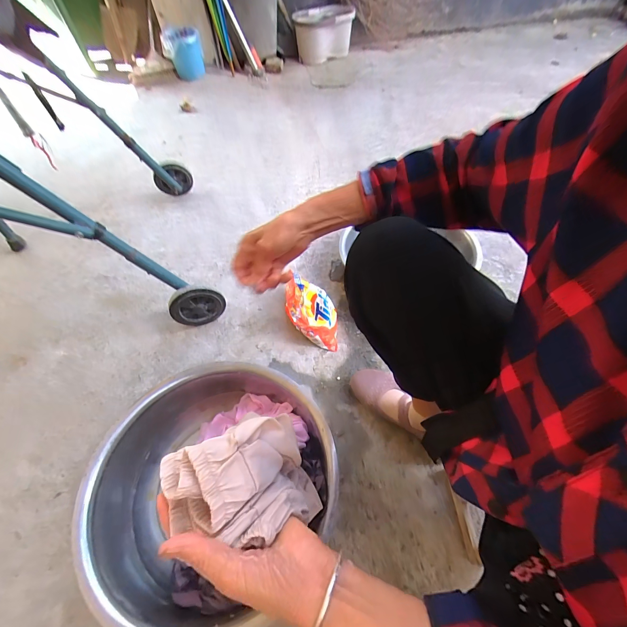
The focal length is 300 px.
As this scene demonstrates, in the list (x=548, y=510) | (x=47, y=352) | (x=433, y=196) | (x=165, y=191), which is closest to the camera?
(x=548, y=510)

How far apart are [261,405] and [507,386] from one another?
0.452 m

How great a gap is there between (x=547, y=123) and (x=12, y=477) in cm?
97.4

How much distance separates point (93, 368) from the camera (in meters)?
0.744

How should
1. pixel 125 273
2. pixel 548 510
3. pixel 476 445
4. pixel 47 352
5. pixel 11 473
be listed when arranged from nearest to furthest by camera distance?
pixel 548 510 < pixel 476 445 < pixel 11 473 < pixel 47 352 < pixel 125 273

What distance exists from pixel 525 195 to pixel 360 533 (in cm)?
57.3

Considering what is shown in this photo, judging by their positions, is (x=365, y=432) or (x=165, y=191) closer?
(x=365, y=432)

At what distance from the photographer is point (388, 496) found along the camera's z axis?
0.570m

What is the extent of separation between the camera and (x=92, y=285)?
949 millimetres

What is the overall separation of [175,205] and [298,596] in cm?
131.7

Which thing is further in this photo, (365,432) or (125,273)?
(125,273)

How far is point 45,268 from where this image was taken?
1.011 meters

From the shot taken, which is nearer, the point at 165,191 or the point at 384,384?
the point at 384,384

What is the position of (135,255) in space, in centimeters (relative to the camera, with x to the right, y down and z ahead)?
(-37.2, -12.2, 63.1)

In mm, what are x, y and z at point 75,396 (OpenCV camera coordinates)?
(-549, 191, 694)

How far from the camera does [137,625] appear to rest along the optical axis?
1.206 ft

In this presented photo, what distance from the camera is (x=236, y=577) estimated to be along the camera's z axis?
8.86 inches

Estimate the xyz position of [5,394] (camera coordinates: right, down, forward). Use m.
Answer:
(-0.728, 0.191, 0.711)

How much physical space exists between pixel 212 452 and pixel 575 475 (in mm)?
271

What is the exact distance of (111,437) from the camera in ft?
1.610

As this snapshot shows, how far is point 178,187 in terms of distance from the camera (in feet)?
4.012

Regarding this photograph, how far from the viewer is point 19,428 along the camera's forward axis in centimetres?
65.2

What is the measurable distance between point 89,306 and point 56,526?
567 millimetres
